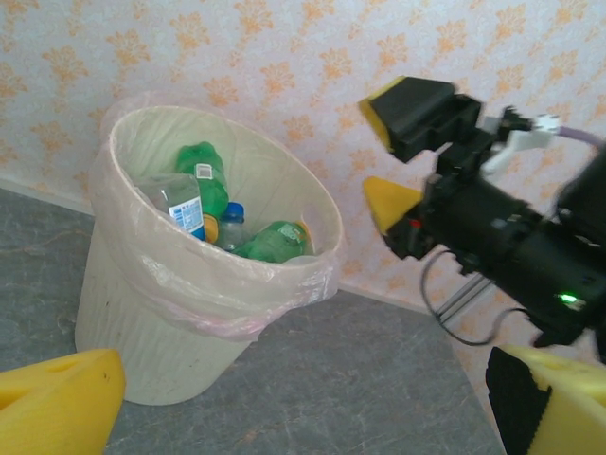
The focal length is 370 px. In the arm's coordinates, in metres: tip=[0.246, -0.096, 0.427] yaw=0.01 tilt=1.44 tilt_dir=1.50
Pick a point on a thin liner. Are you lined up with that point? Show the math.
Thin liner: pixel (204, 302)
Where the gripper would land if lowered straight down: below the picture
Error right in the picture ≈ 0.005 m
Error up in the picture ≈ 0.170 m
Picture right, in the arm's axes = (cos(yaw), sin(yaw)) = (cos(0.01), sin(0.01)) = (1.000, 0.010)
Picture up, in the arm's axes = (-sin(yaw), cos(yaw)) = (-0.010, 1.000)
Move = error right * picture right + error up * picture up = 0.005 * (1.000, 0.010) + 0.170 * (-0.010, 1.000) = (0.003, 0.170) m
New position = tip + move = (0.246, -0.096) + (0.003, 0.170) = (0.249, 0.074) m
Length of the move = sqrt(0.003^2 + 0.170^2) = 0.170 m
Lined up (within 0.02 m)? 0.170 >= 0.02, so no
